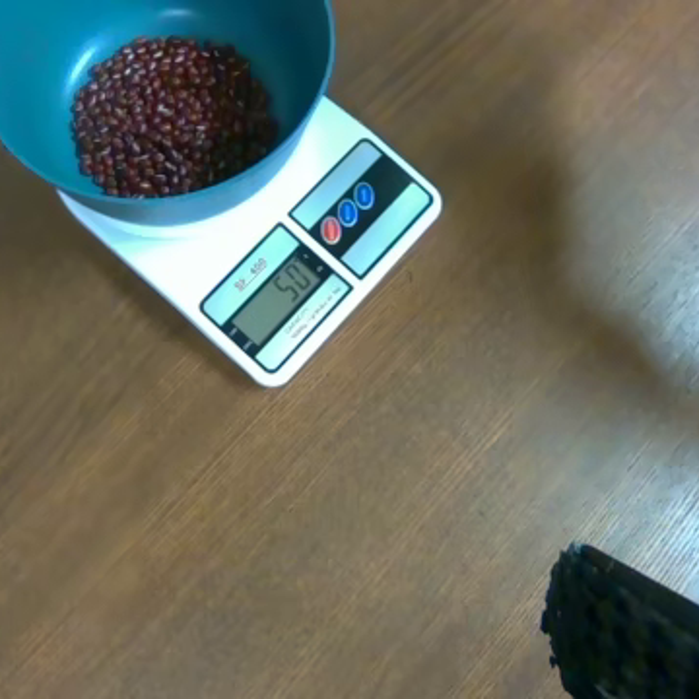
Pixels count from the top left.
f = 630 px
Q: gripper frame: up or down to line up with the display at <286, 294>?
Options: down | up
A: down
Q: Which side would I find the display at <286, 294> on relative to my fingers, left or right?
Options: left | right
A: right
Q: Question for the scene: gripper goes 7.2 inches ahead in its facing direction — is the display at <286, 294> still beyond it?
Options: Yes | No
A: Yes
